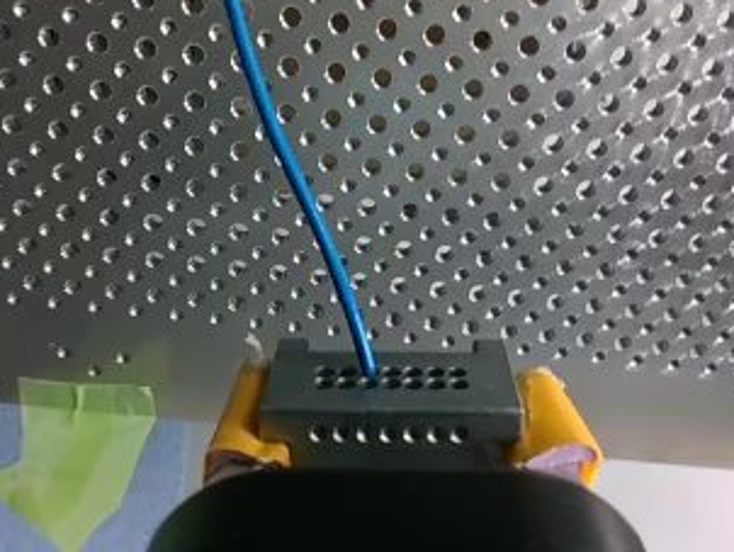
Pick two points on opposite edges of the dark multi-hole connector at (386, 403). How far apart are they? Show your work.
Actual size ≈ 4.2 cm
Edge pixels: (261, 402), (519, 405)
Size in pixels = sqrt((519 - 261)^2 + (405 - 402)^2) = 258 px
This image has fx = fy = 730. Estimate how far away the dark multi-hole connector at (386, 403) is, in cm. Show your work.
Distance from the camera = focal length * actual size / size in pixels = 730 * 4.2 / 258 = 11.9 cm
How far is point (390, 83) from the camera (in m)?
0.32
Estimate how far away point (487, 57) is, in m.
0.31
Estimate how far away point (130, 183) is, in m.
0.34
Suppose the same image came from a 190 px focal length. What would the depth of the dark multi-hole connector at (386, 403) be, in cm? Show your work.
Distance from the camera = focal length * actual size / size in pixels = 190 * 4.2 / 258 = 3.1 cm
